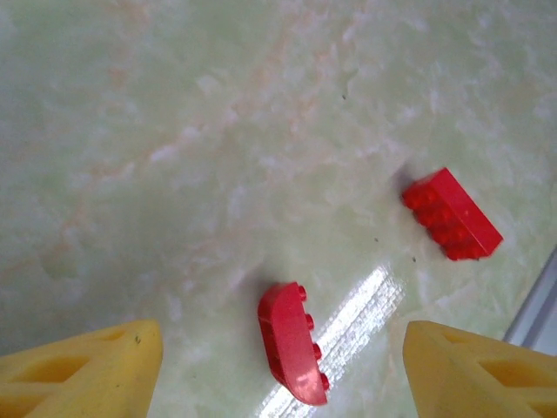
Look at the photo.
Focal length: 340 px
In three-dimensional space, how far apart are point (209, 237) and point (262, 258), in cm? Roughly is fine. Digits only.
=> 4
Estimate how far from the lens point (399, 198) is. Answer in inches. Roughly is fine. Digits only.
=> 10
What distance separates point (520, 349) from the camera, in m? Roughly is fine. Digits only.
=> 0.07
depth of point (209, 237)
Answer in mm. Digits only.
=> 207
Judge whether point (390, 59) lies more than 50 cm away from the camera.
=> No
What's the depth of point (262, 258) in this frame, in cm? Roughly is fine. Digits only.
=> 21
